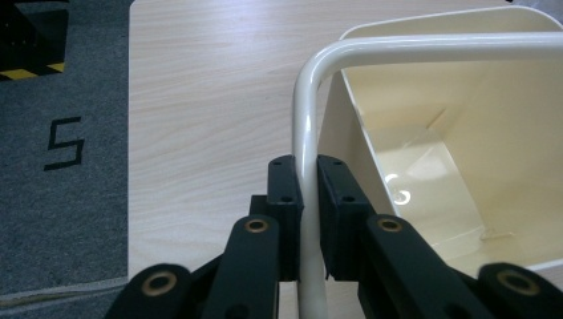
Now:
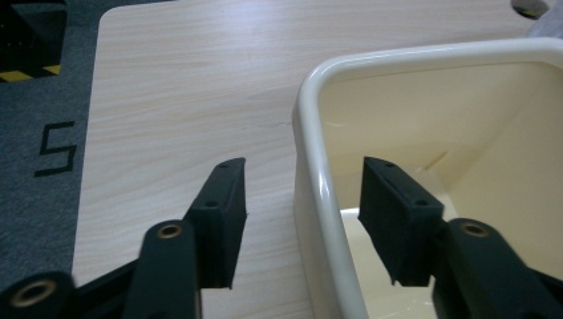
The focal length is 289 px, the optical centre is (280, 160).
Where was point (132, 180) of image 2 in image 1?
[173, 142]
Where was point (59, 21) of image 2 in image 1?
[61, 20]
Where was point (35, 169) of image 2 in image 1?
[44, 163]
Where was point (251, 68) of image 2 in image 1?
[270, 47]
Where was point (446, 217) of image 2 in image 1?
[445, 165]
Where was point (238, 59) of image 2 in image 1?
[258, 39]
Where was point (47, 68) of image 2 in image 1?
[51, 66]
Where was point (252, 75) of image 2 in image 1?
[272, 53]
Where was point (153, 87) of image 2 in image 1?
[184, 64]
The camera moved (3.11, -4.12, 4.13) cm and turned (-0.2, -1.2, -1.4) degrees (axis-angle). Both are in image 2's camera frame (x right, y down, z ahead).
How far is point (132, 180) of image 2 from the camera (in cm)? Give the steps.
Match in image 1: (173, 142)
Lens distortion: small
With the camera's turn undone = (173, 142) rotated by (0.2, 1.2, 1.4) degrees = (180, 139)
Shift in x = 180 − 132 = 48 px
Pixels from centre = 180 − 280 = -100 px
Depth = (focal length × move right − pixels from centre × move ahead) / shift = (289 × 3.11 − (-100) × 4.13) / 48 = (898.79 − (-413)) / 48 = 1311.79 / 48 = 27.3 cm
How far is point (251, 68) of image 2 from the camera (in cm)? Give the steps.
Match in image 1: (270, 47)
Lens distortion: small
With the camera's turn undone = (270, 47) rotated by (0.2, 1.2, 1.4) degrees = (279, 46)
Shift in x = 279 − 251 = 28 px
Pixels from centre = 279 − 280 = -1 px
Depth = (focal length × move right − pixels from centre × move ahead) / shift = (289 × 3.11 − (-1) × 4.13) / 28 = (898.79 − (-4.13)) / 28 = 902.92 / 28 = 32.2 cm
